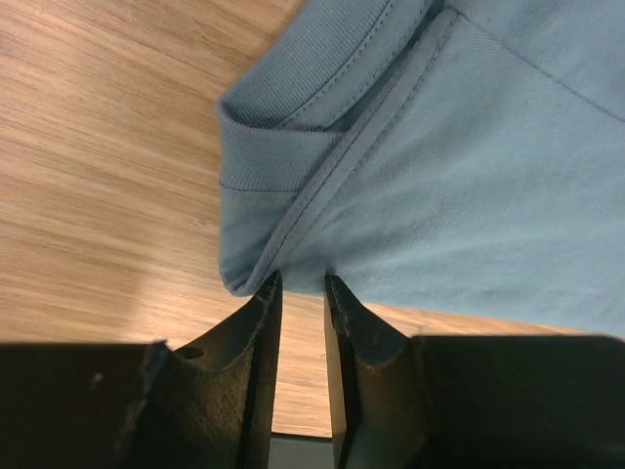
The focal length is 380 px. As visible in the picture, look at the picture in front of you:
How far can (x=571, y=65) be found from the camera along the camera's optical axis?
0.394 feet

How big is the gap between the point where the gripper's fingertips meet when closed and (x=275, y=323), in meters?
0.038

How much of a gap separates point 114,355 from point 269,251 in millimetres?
102

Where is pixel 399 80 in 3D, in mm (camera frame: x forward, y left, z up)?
(113, -26, 46)

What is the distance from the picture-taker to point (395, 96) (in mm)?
115

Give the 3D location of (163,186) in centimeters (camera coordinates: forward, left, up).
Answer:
(12.3, 4.8, 1.6)

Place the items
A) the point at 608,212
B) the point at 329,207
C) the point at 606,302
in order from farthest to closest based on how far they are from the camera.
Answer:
the point at 606,302 > the point at 608,212 > the point at 329,207

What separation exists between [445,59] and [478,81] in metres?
0.014

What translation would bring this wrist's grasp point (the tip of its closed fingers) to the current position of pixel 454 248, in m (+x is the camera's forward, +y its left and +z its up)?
(0.004, -0.060, 0.013)

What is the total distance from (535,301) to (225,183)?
0.506 feet

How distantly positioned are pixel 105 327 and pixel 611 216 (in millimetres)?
213

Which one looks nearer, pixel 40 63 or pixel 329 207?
pixel 40 63

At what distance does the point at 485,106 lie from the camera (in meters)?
0.122

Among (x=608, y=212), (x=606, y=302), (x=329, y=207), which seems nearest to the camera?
(x=329, y=207)

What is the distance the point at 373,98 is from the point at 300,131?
0.079 feet

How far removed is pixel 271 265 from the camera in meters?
0.138

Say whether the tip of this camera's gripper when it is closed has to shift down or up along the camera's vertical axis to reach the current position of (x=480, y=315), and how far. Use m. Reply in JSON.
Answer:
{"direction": "down", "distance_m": 0.019}

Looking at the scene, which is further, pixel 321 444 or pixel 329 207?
pixel 321 444

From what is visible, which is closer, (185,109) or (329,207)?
(185,109)

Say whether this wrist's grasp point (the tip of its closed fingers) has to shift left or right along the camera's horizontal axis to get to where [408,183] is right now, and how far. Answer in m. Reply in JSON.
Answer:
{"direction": "right", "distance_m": 0.036}

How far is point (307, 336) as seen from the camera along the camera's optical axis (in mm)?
174

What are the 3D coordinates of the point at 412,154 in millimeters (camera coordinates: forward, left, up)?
(127, -33, 27)

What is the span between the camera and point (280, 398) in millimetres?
198

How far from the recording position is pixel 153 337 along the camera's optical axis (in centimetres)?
15.8

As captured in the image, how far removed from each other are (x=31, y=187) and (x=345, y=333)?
4.09 inches

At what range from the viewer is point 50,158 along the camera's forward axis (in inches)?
4.40

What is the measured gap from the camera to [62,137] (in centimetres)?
10.9
